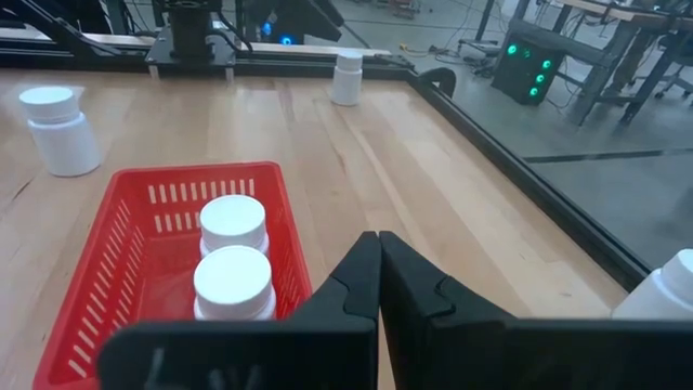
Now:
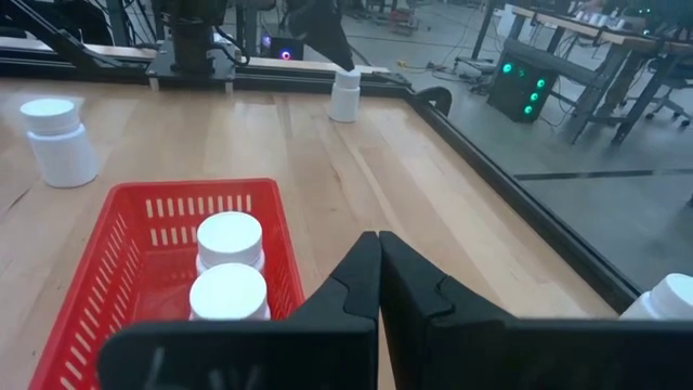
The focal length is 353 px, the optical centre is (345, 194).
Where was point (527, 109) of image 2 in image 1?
[533, 91]
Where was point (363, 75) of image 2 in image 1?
[365, 57]
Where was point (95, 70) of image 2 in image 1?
[94, 59]
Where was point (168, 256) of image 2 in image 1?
[172, 242]
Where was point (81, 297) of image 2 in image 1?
[86, 283]
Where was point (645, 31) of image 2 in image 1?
[656, 7]
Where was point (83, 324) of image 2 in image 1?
[90, 310]
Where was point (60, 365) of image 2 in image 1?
[67, 349]
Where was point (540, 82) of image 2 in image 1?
[546, 63]
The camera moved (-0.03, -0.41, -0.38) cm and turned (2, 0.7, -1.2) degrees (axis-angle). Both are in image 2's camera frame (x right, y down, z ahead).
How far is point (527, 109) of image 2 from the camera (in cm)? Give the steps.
Match in image 1: (533, 91)
Lens distortion: small
Corrected for the turn = (533, 91) rotated by (-2, -0.7, 1.2) degrees = (528, 109)
Disparity in x = 528 − 527 = 1 px, too small to triangulate
Depth ≈ 322.1 cm
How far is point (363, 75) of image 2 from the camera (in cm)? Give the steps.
Match in image 1: (365, 57)
Lens distortion: small
Corrected for the turn = (365, 57) rotated by (-2, -0.7, 1.2) degrees = (363, 71)
Disparity in y = 71 − 75 = -4 px, too small to triangulate
Depth ≈ 66.9 cm
